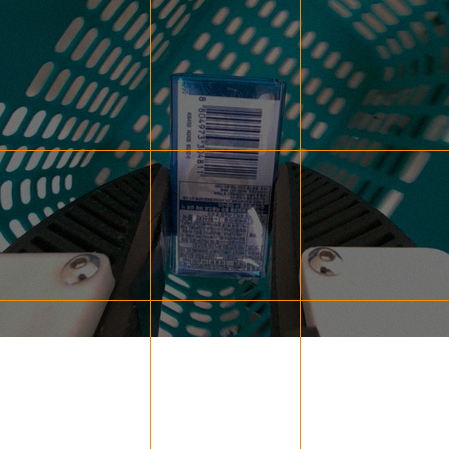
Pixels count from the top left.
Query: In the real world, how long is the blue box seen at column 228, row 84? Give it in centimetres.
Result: 7.9
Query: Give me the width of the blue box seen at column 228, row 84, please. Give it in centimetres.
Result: 4.0
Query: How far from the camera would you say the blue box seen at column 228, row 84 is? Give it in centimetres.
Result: 10.6
